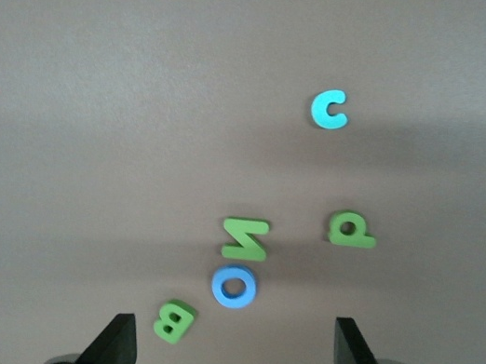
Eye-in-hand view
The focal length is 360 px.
### How should the gripper move laterally to back off from the small green letter located at (177, 316): to the right or to the left?
right

### In image coordinates, must the green Z-shaped letter located at (249, 250) move up or down to reach the small green letter located at (177, 316)?
down

